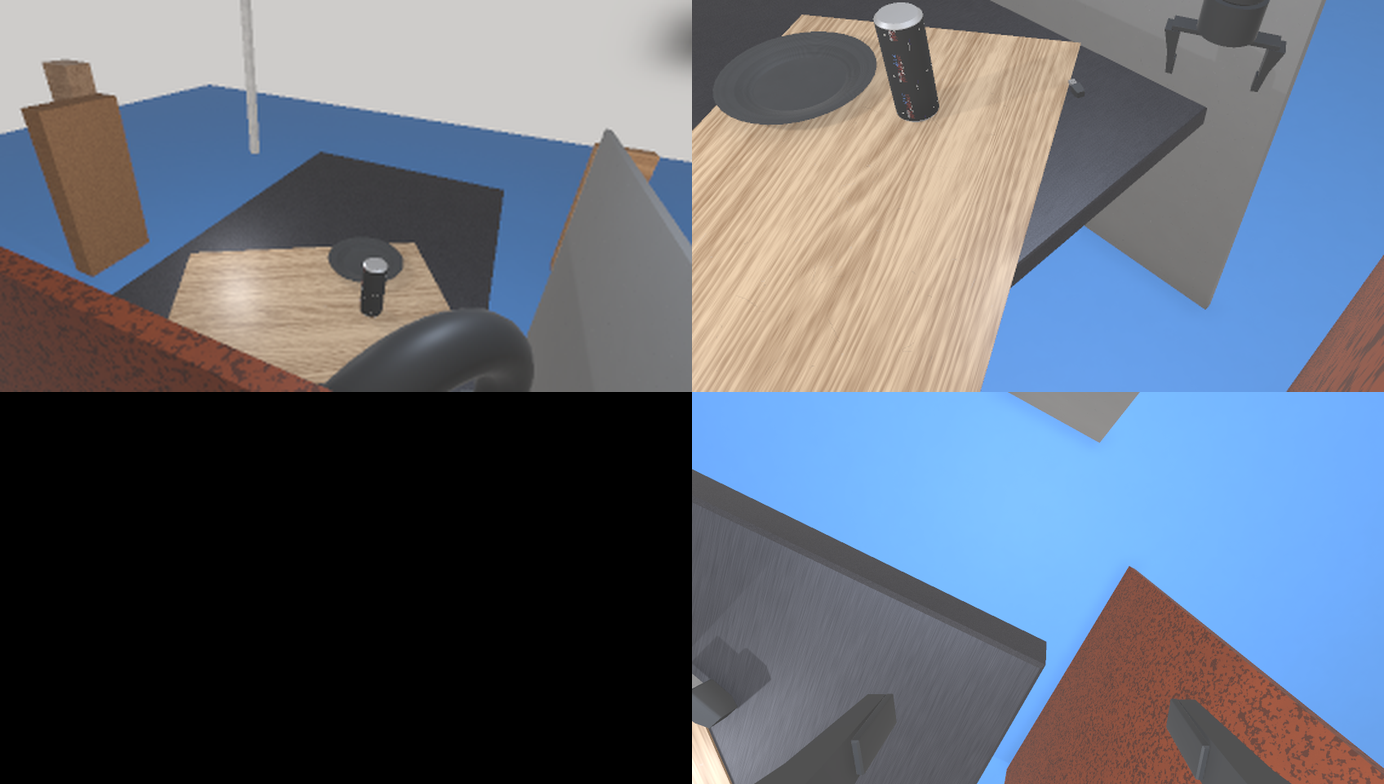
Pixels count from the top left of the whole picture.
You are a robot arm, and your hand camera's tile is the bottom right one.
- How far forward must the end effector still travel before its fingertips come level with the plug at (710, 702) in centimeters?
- 3.4 cm
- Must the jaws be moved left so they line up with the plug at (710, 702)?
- Yes
